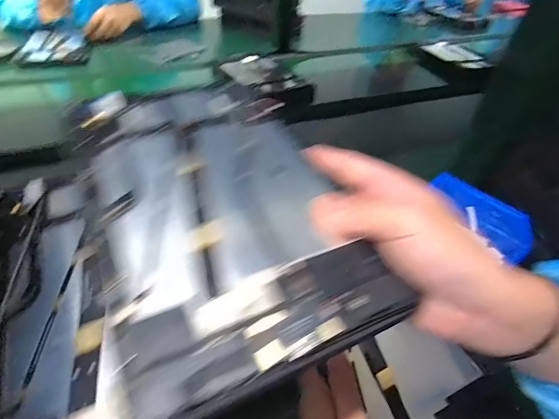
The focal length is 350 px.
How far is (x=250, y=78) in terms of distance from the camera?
2.894 ft

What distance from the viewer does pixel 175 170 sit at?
226mm

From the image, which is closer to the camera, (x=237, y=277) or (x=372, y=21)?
(x=237, y=277)

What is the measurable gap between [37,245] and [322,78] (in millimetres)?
1485

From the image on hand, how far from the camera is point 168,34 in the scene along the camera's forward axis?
3.994ft

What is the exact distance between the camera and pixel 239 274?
18.1 centimetres

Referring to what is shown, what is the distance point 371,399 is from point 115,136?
308 millimetres

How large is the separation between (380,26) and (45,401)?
71.47 inches

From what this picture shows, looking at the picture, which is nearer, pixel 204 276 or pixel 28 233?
pixel 204 276

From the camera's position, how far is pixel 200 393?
13.7 centimetres

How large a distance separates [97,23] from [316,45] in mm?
1100

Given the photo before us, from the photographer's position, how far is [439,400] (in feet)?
1.03

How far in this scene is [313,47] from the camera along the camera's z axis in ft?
5.93

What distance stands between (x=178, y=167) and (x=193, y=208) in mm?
37

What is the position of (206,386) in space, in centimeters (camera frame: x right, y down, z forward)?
(-3.0, 7.2, 13.9)

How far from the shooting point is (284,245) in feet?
0.65

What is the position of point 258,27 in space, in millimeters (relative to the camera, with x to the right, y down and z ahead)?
(-69, -596, 1164)

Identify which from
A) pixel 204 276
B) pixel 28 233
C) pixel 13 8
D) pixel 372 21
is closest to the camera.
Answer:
pixel 204 276

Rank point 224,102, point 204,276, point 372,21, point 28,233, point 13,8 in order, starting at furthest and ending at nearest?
point 372,21 > point 13,8 > point 224,102 > point 28,233 > point 204,276

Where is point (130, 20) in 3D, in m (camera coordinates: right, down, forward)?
(-0.459, -0.580, 1.088)

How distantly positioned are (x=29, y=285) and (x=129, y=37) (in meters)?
1.17

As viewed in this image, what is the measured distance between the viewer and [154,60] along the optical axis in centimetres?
101.3

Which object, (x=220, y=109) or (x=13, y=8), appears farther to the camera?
(x=13, y=8)
